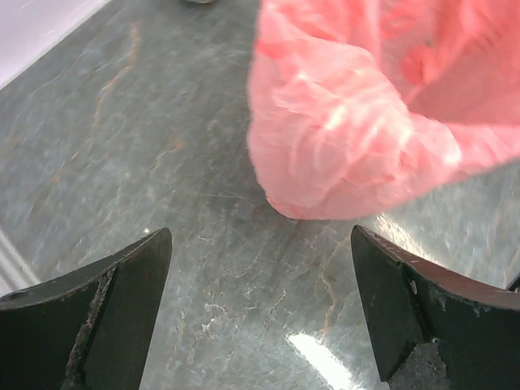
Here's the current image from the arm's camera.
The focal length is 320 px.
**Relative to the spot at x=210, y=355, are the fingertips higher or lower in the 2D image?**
Higher.

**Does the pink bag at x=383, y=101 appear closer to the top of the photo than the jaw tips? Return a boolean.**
True.

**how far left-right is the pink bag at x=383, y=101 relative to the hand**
Right by 8.3 cm.

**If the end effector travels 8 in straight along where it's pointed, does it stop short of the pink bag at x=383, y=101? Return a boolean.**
False

